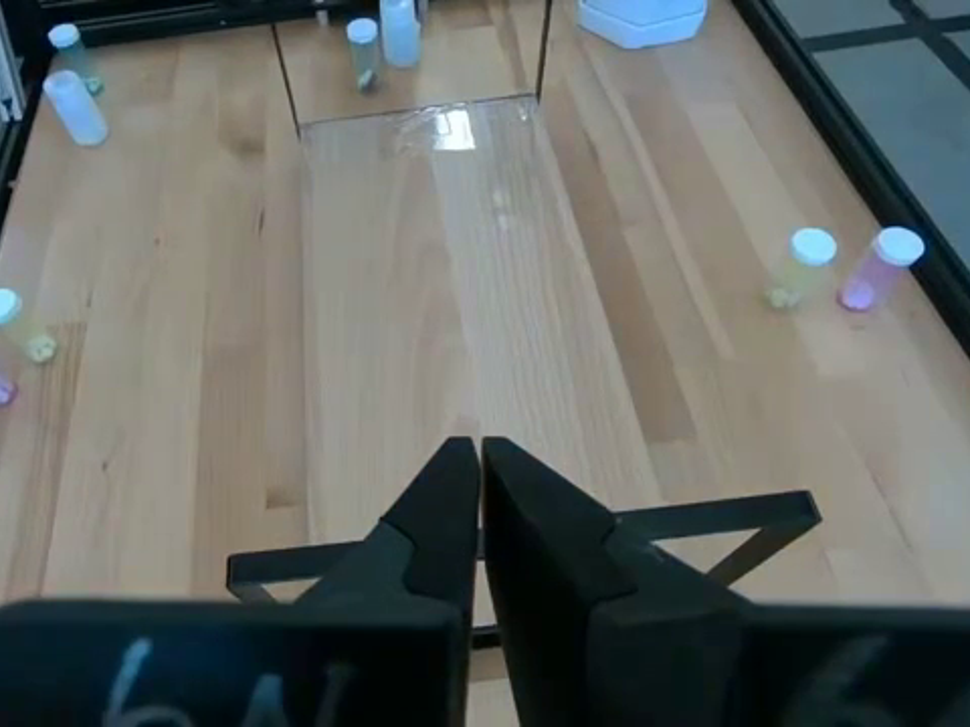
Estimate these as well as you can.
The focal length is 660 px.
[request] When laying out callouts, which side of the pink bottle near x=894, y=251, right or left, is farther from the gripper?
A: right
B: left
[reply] A
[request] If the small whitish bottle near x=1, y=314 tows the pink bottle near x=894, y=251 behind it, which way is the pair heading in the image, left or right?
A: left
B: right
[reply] A
